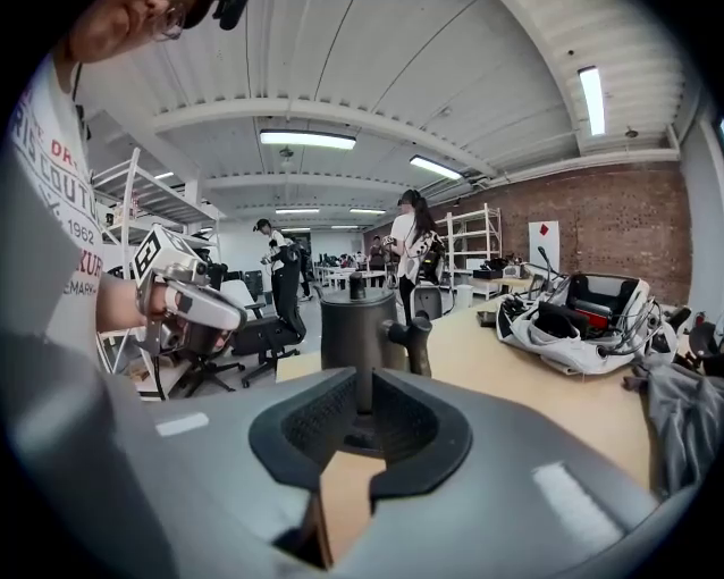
pixel column 287, row 284 camera depth: 1.27 m.
pixel column 228, row 184 depth value: 2.59 m.
true distance pixel column 491, row 182 to pixel column 388, row 336: 4.38 m.
